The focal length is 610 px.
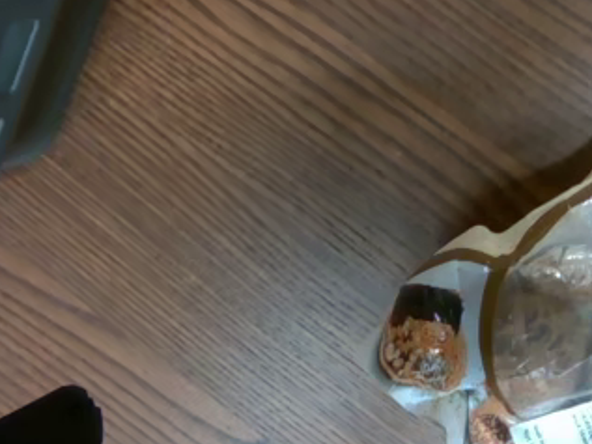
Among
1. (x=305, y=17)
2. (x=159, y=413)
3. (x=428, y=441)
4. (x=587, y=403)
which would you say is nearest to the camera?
(x=587, y=403)

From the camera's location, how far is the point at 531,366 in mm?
193

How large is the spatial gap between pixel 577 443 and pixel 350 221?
0.115 meters

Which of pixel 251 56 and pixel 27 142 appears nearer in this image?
pixel 251 56

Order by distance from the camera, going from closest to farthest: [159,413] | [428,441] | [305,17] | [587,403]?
[587,403] → [305,17] → [428,441] → [159,413]

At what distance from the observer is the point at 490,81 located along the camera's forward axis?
0.206 metres

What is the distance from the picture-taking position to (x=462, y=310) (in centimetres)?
19.7

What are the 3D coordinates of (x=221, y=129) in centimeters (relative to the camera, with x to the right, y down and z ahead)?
(-2.8, -3.7, 25.0)

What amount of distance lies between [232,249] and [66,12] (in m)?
0.106

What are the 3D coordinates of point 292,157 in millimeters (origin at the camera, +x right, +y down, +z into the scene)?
(0, -25, 241)

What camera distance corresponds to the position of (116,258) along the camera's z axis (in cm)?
28.3

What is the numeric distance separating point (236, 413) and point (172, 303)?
0.056 metres

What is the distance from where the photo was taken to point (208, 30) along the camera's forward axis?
242 mm

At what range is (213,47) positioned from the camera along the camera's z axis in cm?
24.3

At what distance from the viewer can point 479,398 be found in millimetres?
205

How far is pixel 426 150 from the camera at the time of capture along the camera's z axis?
0.723 ft

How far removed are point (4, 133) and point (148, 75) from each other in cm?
5.5

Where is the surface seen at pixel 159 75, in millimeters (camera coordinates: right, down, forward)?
(-53, -59, 255)

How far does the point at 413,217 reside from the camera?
0.228m

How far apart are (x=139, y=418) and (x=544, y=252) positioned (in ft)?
0.671

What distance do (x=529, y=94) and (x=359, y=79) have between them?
2.46 inches

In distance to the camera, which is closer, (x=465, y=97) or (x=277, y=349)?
(x=465, y=97)

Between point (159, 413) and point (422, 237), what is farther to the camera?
point (159, 413)
